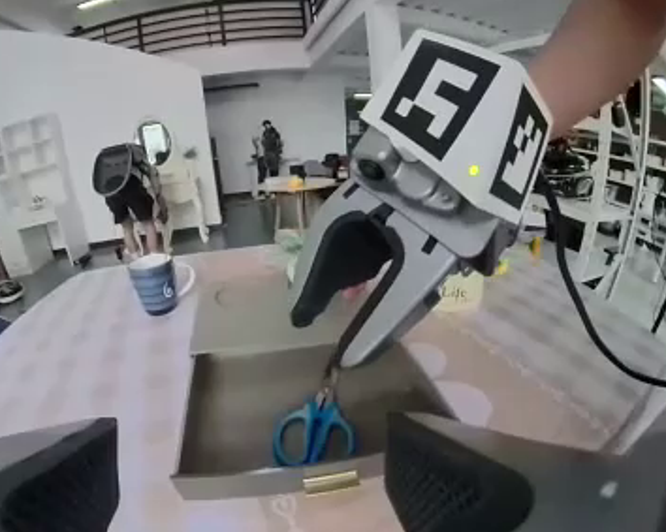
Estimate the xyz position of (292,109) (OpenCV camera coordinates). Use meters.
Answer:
(-0.687, -3.128, 5.294)

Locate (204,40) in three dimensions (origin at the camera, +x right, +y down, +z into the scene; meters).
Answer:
(-1.909, -3.852, 3.728)

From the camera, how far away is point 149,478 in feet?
0.558

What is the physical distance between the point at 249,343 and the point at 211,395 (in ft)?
0.229

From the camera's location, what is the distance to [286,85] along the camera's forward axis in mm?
5080

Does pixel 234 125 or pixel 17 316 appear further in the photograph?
pixel 234 125

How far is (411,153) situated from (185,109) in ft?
12.304

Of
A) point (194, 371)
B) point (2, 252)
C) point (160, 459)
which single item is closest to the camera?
point (160, 459)

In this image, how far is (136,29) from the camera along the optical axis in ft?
10.598

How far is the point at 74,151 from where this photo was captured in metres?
2.461

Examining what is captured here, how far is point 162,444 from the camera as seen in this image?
0.670ft

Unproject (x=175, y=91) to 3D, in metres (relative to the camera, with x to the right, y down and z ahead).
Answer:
(-1.767, -2.171, 2.778)

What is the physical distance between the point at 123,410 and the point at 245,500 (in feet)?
0.562

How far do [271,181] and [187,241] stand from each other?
1.698 m

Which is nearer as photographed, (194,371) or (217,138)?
(194,371)

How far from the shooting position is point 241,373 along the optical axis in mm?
295

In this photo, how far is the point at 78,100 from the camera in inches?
89.60

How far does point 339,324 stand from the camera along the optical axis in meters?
0.343

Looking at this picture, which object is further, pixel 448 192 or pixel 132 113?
pixel 132 113

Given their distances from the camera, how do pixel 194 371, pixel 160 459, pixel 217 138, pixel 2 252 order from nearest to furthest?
pixel 160 459
pixel 194 371
pixel 2 252
pixel 217 138

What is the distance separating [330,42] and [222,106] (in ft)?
8.125

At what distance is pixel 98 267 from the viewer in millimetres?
2424

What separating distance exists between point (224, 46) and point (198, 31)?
1.757 feet
